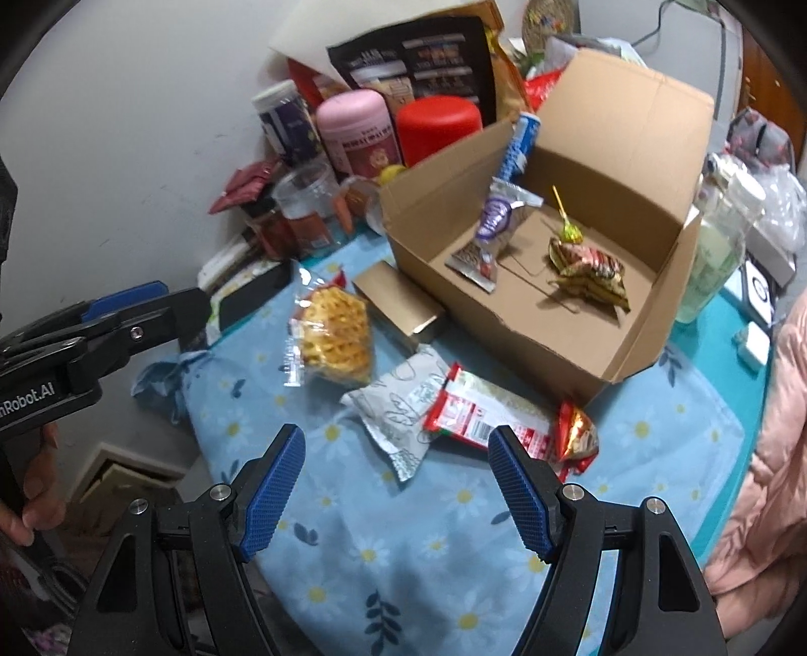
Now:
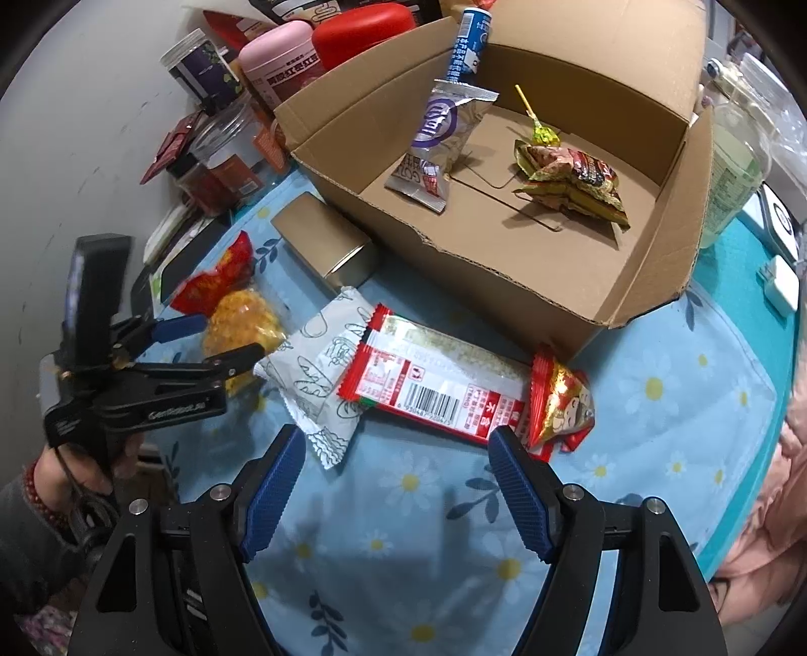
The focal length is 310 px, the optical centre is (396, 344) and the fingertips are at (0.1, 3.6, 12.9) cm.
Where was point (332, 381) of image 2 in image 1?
[419, 414]
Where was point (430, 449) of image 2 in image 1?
[481, 471]
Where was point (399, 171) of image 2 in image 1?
[460, 254]
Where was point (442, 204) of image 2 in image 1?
[492, 285]
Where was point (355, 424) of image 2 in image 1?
[426, 449]
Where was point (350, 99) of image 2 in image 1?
[431, 188]
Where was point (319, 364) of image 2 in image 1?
[409, 401]
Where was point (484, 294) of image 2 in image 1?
[524, 357]
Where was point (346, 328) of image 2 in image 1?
[430, 376]
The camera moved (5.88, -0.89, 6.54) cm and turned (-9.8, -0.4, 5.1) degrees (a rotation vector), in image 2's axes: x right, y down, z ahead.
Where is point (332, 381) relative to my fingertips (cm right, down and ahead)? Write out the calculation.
Same point in image 1: (419, 414)
Lens distortion: small
Corrected for the turn = (419, 414) rotated by (9.8, 0.4, -5.1) degrees = (424, 358)
Disparity in x = 424 - 332 = 92 px
Pixels from centre = 424 - 396 = 28 px
Depth = (focal length * move right - pixels from centre * move ahead) / disparity = (310 * 5.88 - 28 * 6.54) / 92 = (1822.8 - 183.12) / 92 = 1639.68 / 92 = 17.8 cm
Right of the camera = (x - centre x) * depth / focal length = (332 - 396) * 17.8 / 310 = -3.7 cm
Down from the camera = (y - centre y) * depth / focal length = (381 - 344) * 17.8 / 310 = 2.1 cm
From the fingertips = (right, down, depth) - fingertips = (-3.7, 2.1, 17.8) - (0.1, 3.6, 12.9) = (-3.8, -1.5, 4.9) cm
Would closing now pinch that exact spot? no
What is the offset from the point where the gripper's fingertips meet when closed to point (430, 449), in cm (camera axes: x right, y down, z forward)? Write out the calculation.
Same point in image 1: (481, 471)
Lens distortion: too large to triangulate
Estimated depth ~ 18.9 cm
Right of the camera ~ 2.2 cm
Down from the camera ~ 6.7 cm
From the fingertips = (right, down, depth) - fingertips = (2.2, 6.7, 18.9) - (0.1, 3.6, 12.9) = (2.1, 3.1, 6.0) cm
Would closing now pinch that exact spot? no
